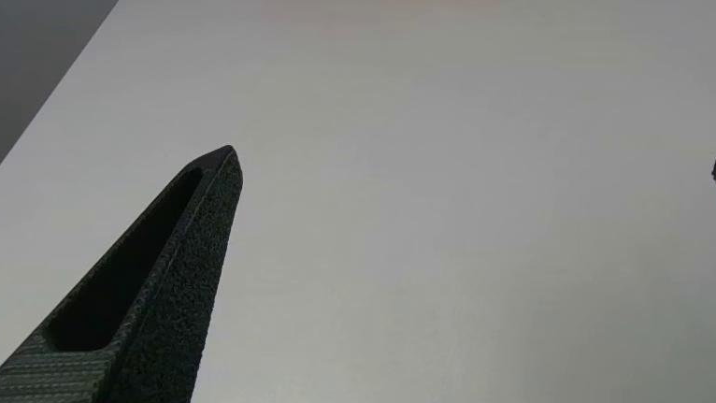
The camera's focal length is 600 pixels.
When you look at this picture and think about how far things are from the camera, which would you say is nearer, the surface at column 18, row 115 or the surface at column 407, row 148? The surface at column 407, row 148
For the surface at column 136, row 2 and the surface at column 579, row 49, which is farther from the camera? The surface at column 136, row 2
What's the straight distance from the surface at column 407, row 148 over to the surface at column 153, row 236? 24.3 cm
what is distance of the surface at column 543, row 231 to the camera 27.2 cm
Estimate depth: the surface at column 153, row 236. 9.8 cm
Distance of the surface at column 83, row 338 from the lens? 8.2 cm
